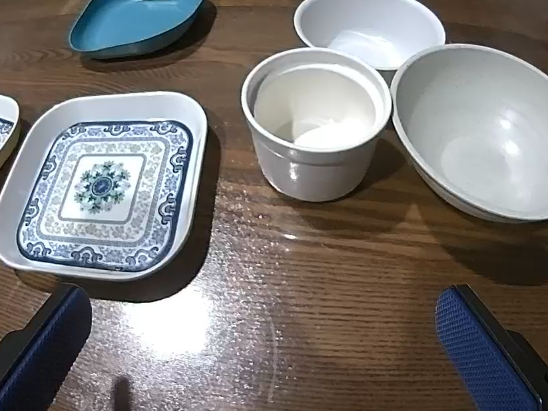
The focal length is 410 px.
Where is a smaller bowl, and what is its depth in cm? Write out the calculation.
Pixel: (317, 107)
Edge pixels: (279, 190), (336, 52)
Span in the image = sqrt((336 - 279)**2 + (190 - 52)**2) = 149 px
Actual span ~ 8.8 cm
Depth = focal length * actual span / span in the image = 410 * 8.8 / 149 = 24.2 cm
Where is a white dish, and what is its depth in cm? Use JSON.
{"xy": [99, 191], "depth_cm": 25.4}
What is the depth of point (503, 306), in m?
0.188
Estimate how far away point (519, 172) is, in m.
0.233
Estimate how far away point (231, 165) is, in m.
0.259
